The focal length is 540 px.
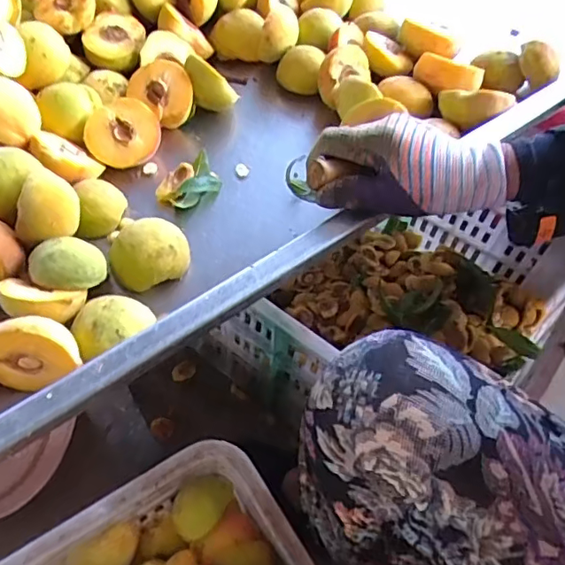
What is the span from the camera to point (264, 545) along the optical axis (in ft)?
1.595

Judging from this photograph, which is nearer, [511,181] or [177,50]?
[511,181]

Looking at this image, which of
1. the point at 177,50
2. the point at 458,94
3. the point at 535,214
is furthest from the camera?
the point at 177,50

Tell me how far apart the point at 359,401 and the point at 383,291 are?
47.1 centimetres

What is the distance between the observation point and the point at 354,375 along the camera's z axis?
12.88 inches

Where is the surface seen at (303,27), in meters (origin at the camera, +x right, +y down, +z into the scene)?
(0.023, -0.283, 0.599)

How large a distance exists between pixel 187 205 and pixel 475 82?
32.1 centimetres

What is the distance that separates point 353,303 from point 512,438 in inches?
19.68

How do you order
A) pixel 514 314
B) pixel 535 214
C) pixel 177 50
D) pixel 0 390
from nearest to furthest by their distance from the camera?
pixel 0 390 < pixel 535 214 < pixel 177 50 < pixel 514 314

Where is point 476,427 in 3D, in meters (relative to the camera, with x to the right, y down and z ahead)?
(0.108, 0.080, 0.302)

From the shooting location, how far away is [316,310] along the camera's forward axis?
2.663 feet

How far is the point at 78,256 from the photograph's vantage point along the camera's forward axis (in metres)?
0.402

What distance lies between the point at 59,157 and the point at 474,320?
551mm

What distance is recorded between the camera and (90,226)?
465mm

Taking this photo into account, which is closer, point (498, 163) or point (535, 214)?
point (498, 163)

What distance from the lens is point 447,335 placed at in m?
0.700

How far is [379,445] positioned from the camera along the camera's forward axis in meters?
0.302

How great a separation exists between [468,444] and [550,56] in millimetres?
442

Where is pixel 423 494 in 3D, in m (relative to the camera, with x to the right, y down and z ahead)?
(0.078, 0.117, 0.300)

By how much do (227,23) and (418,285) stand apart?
16.88 inches

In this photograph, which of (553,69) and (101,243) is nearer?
(101,243)

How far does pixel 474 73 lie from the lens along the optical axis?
542mm

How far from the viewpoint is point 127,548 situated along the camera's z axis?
0.491 meters
